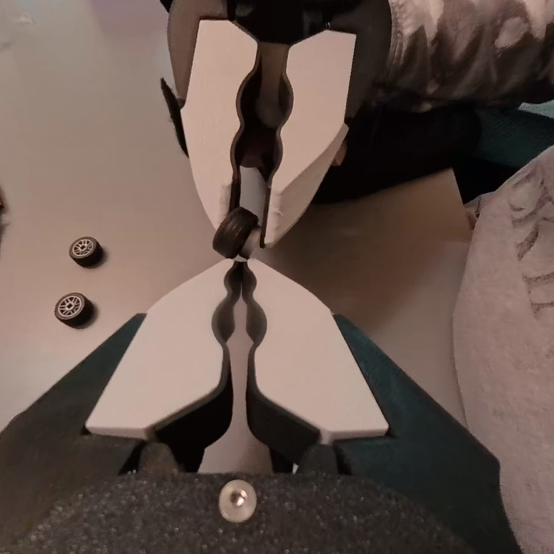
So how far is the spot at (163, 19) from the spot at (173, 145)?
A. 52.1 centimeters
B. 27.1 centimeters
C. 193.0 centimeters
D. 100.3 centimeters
B
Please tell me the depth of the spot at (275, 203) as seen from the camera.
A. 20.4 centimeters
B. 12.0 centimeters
B
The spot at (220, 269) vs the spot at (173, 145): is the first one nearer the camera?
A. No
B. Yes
B
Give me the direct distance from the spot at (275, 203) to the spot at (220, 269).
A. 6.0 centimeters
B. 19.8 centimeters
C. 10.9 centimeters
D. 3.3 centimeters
D
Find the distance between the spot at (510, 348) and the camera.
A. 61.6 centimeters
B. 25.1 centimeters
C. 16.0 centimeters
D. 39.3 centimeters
C
